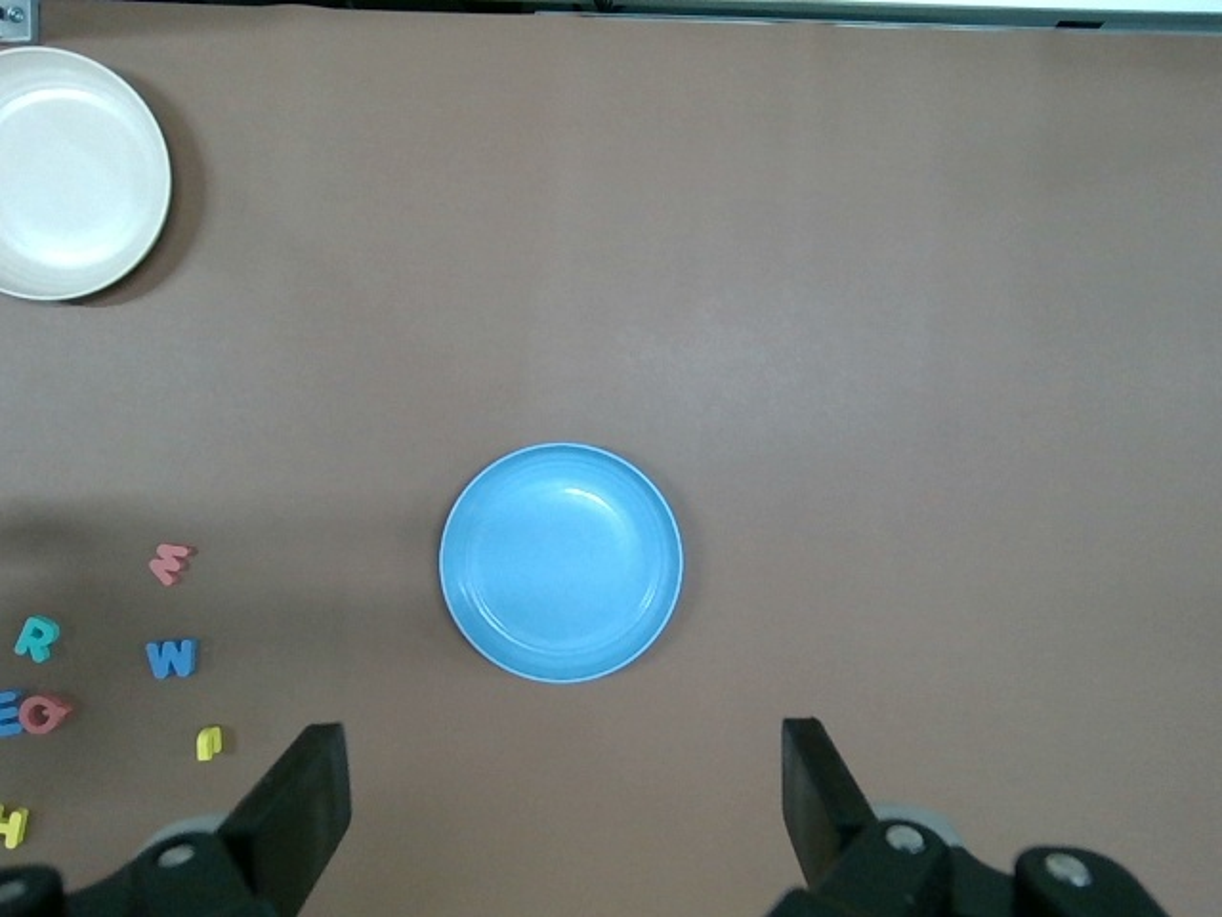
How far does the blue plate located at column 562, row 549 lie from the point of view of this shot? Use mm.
620mm
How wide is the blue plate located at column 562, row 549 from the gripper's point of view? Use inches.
7.8in
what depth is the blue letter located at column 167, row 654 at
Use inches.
24.3in
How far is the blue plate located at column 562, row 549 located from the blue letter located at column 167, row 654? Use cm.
34.5cm
